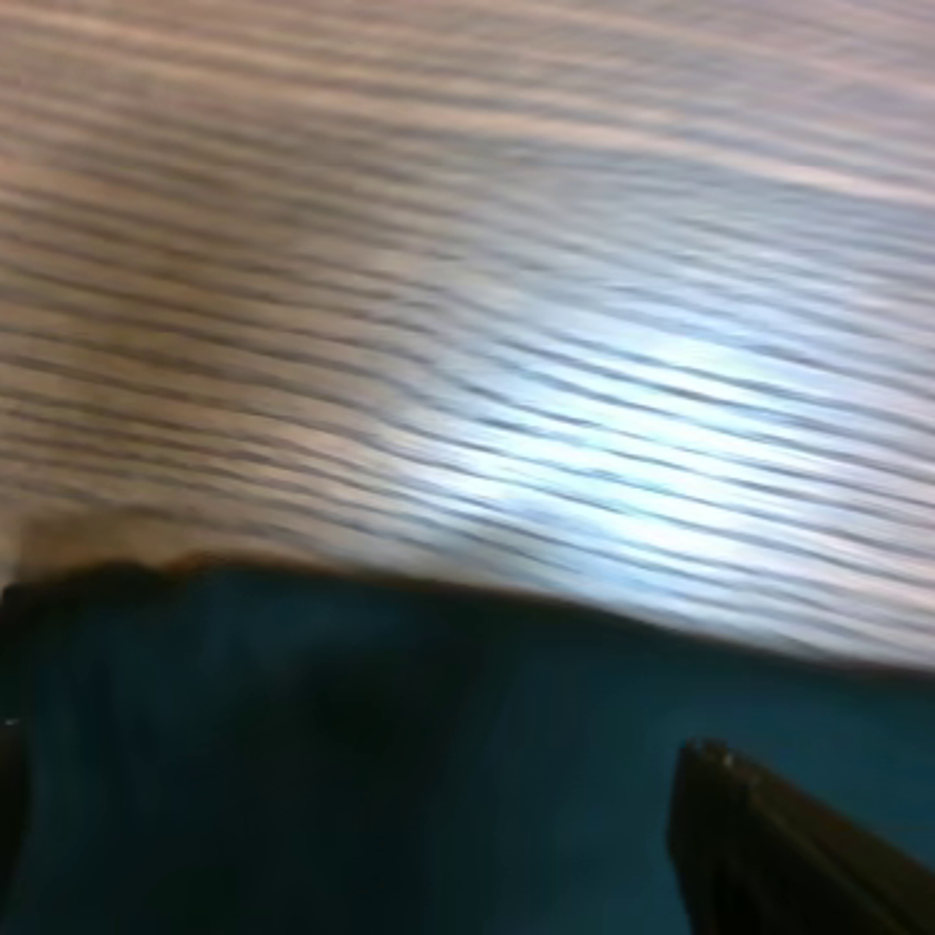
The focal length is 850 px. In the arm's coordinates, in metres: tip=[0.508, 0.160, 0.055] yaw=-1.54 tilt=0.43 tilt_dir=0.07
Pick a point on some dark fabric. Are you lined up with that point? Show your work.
Dark fabric: at (362, 757)
Spot straight below the gripper: (356, 645)
Gap right in the picture ≈ 0.000 m
Gap up in the picture ≈ -0.021 m
Picture right, in the arm's axes = (cos(yaw), sin(yaw)) = (cos(-1.54), sin(-1.54)) = (0.031, -1.000)
Picture up, in the arm's axes = (-sin(yaw), cos(yaw)) = (1.000, 0.031)
Move = gap right · picture right + gap up · picture up = 0.000 · (0.031, -1.000) + (-0.021) · (1.000, 0.031) = (-0.021, -0.001) m
New position = tip + move = (0.508, 0.160) + (-0.021, -0.001) = (0.487, 0.159) m
Length of the move = √((-0.021)² + (-0.001)²) = 0.021 m
Lined up (within 0.02 m)? 0.021 ≥ 0.02, so no
